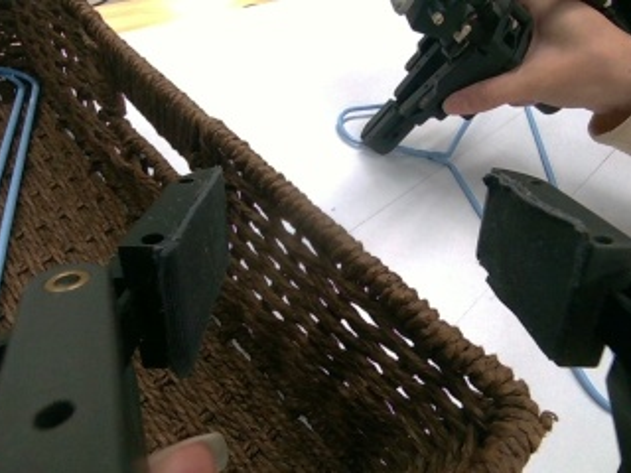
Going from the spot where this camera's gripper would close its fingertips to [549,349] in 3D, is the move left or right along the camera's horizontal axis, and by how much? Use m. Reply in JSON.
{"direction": "right", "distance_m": 0.040}

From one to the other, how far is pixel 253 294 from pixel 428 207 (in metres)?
0.184

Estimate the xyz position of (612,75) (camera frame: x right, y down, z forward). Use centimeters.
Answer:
(18.6, -10.1, 26.0)

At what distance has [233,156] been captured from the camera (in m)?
0.160

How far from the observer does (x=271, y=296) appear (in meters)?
0.178

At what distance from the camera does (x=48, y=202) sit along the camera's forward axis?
0.865 feet

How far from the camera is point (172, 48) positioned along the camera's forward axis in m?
0.403

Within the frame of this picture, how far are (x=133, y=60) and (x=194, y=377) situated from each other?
0.494 ft

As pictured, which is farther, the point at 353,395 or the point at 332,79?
the point at 332,79

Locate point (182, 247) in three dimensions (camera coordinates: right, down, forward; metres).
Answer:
(-0.025, 0.002, 0.081)

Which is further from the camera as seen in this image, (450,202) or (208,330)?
(450,202)

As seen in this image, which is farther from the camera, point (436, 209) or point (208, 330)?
point (436, 209)

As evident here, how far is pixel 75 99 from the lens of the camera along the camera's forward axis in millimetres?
263

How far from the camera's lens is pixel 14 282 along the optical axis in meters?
0.228

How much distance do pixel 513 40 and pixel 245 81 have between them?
8.94 inches

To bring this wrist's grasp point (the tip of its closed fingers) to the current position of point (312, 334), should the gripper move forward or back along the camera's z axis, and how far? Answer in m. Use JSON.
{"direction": "forward", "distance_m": 0.058}

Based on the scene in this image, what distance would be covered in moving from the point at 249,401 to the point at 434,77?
0.780ft

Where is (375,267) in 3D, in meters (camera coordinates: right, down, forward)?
(0.018, 0.009, 0.129)

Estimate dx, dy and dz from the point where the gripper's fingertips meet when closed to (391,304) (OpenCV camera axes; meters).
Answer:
(0.015, 0.025, 0.017)

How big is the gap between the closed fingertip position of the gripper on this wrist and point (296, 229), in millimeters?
45

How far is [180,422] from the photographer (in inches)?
7.79

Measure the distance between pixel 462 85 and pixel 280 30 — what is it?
0.850ft

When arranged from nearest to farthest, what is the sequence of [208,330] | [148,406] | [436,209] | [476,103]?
[148,406], [208,330], [476,103], [436,209]

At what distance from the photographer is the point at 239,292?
0.645 feet

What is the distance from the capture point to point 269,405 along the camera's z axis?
0.209 m

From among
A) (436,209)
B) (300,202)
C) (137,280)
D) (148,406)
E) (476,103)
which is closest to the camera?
(137,280)

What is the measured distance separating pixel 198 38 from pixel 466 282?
13.47 inches
